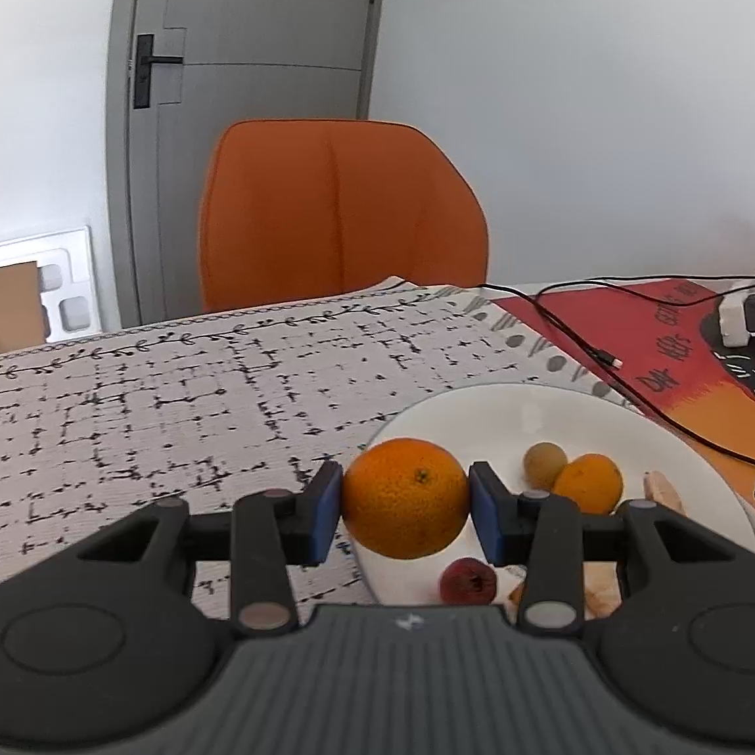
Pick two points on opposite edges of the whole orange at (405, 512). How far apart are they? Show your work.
Physical span ~ 3.5 cm
Edge pixels: (405, 437), (405, 558)
Span in the image = 558 - 437 = 121 px
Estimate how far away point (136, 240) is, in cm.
134.6
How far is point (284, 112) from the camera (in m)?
1.417
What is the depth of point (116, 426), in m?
0.262
